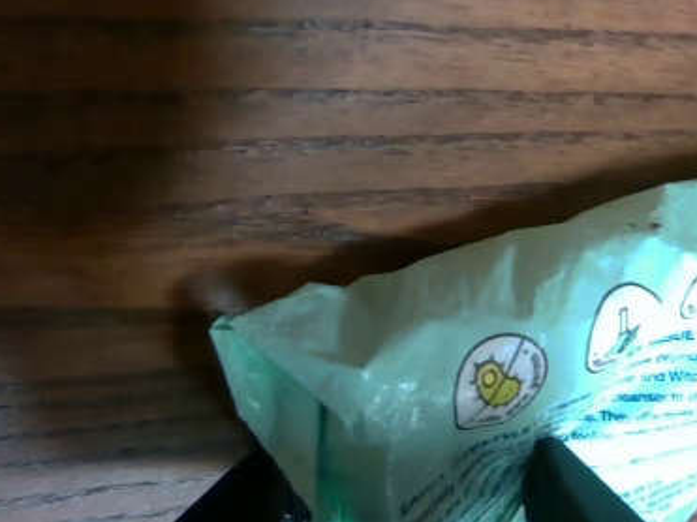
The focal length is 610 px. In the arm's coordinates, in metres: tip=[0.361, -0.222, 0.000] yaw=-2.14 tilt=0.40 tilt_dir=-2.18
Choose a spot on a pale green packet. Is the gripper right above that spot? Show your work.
Pale green packet: at (649, 331)
Going straight down, the gripper lands at: (409, 464)
Offset right in the image ≈ 0.033 m
Offset up in the image ≈ 0.023 m
Image right, in the arm's axes = (cos(yaw), sin(yaw)) = (cos(-2.14), sin(-2.14)) = (-0.539, -0.842)
Image up, in the arm's axes = (-sin(yaw), cos(yaw)) = (0.842, -0.539)
Move = offset right × image right + offset up × image up = 0.033 × (-0.539, -0.842) + 0.023 × (0.842, -0.539) = (0.002, -0.040) m
New position = tip + move = (0.361, -0.222) + (0.002, -0.040) = (0.363, -0.262) m
Distance to move = √(0.002² + (-0.040)²) = 0.040 m
Lined up (within 0.02 m)? 0.040 ≥ 0.02, so no
